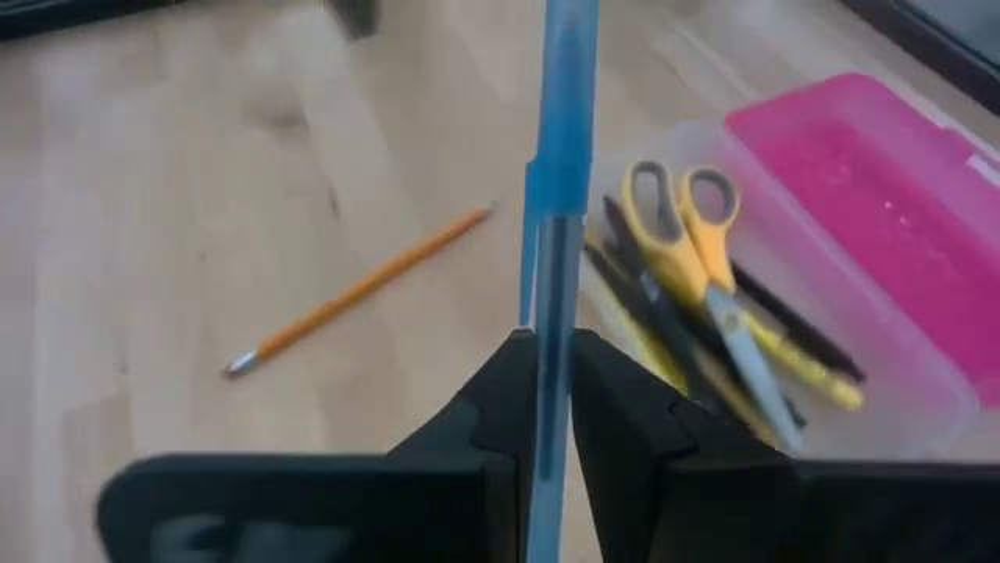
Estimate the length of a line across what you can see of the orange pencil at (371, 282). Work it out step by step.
Actual size ≈ 19.0 cm
Edges: (227, 374), (495, 204)
Size in the image = √((495 - 227)² + (374 - 204)²) = 317 px
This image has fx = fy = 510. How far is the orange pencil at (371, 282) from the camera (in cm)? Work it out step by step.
Depth = focal length × actual size / size in the image = 510 × 19.0 / 317 = 30.6 cm
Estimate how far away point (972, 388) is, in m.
0.248
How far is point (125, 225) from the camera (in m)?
0.334
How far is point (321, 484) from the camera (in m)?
0.034
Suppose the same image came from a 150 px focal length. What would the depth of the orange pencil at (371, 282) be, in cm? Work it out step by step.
Depth = focal length × actual size / size in the image = 150 × 19.0 / 317 = 9.0 cm
